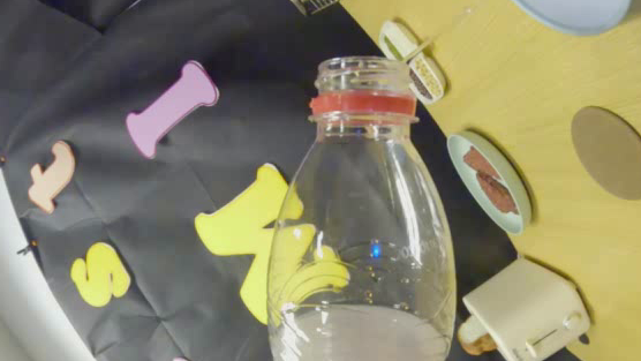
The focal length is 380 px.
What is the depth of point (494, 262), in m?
0.808
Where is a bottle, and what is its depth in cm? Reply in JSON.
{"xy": [359, 247], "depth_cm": 9.9}
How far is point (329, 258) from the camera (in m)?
0.100
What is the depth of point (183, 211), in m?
0.957
